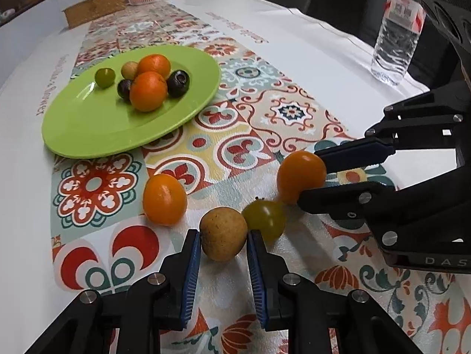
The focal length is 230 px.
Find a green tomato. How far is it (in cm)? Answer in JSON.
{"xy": [265, 218], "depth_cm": 12.9}
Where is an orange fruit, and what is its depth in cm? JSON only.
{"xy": [300, 175], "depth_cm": 13.2}
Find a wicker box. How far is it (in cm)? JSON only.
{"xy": [95, 8], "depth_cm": 61.1}
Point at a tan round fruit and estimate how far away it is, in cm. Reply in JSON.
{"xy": [222, 237], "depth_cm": 11.3}
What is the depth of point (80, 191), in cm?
17.0
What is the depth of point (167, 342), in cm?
10.6
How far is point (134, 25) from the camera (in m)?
0.459
